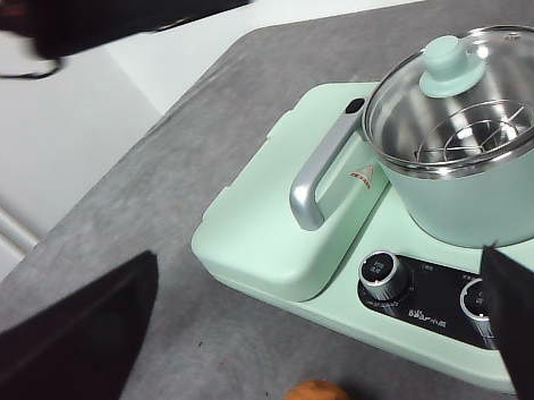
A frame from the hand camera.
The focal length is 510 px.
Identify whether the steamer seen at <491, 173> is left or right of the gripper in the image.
right
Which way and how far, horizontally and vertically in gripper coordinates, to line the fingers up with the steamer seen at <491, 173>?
The gripper should go 11.1 cm to the right and 6.6 cm down.
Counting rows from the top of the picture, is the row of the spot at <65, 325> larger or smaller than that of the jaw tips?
The row number is larger for the spot at <65, 325>.
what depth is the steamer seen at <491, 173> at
It's 33.1 cm away.
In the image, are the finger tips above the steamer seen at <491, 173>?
No.
